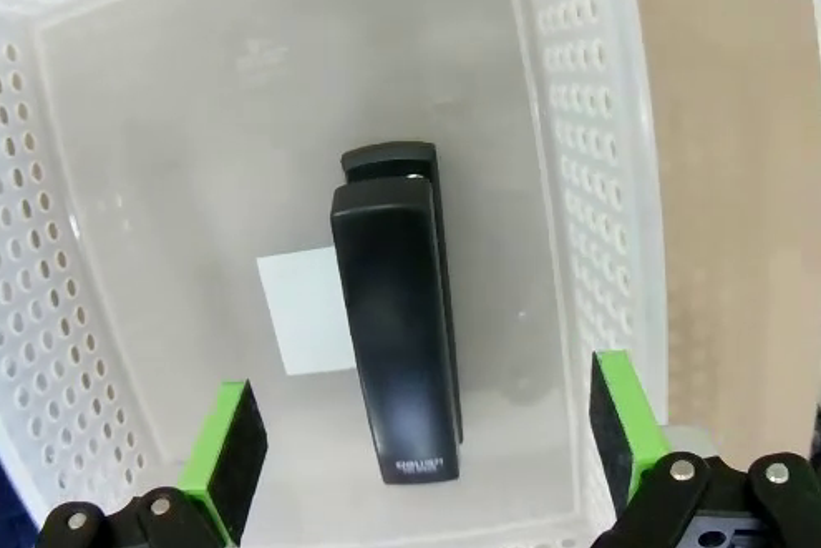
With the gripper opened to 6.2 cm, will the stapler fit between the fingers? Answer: Yes
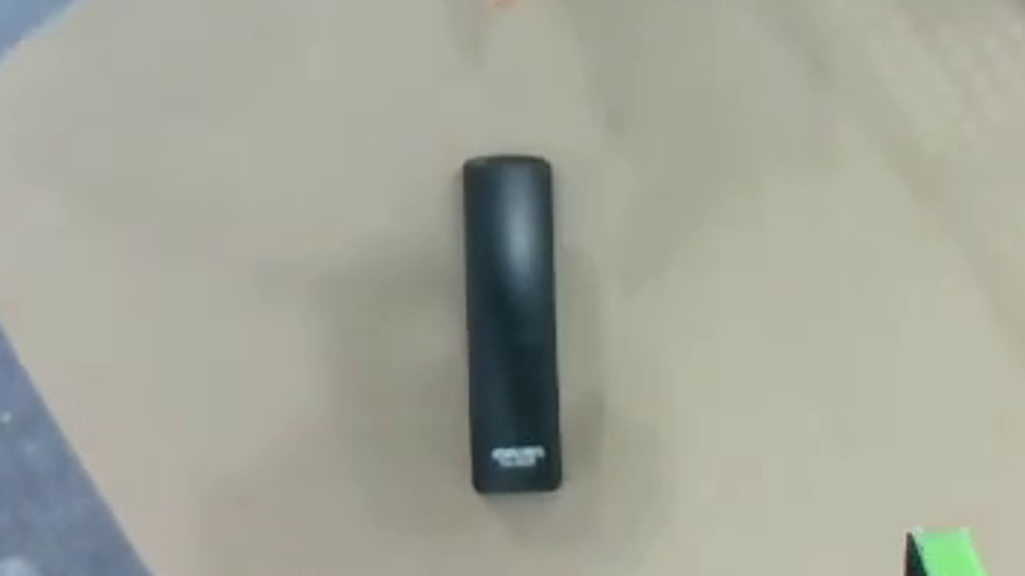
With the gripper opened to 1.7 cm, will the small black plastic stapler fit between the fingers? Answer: No
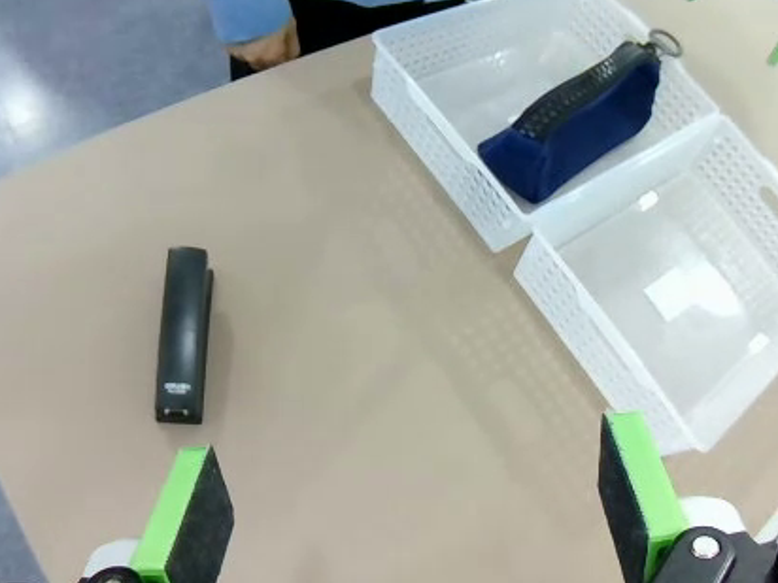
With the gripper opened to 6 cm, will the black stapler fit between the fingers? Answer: Yes
